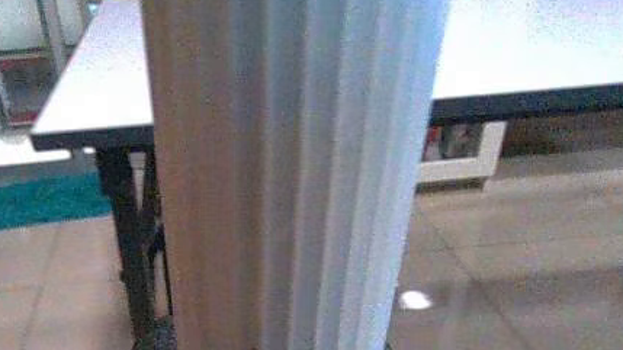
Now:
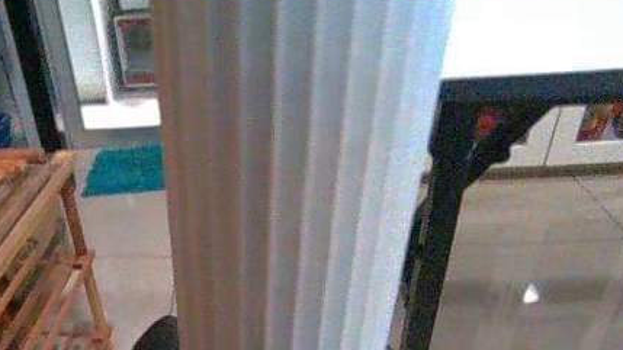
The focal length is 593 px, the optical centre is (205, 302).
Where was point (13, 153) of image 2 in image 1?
out of view
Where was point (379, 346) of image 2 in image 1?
on the gripper
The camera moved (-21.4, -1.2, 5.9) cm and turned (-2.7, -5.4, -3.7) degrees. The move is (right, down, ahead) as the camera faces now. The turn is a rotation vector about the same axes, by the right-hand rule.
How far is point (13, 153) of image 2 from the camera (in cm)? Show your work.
Same point in image 1: out of view, so can't triangulate
Depth by eye ≈ 93.7 cm
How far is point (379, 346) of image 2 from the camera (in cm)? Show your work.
Same point in image 1: it moves with the camera, so can't triangulate
Depth by eye ≈ 6.2 cm
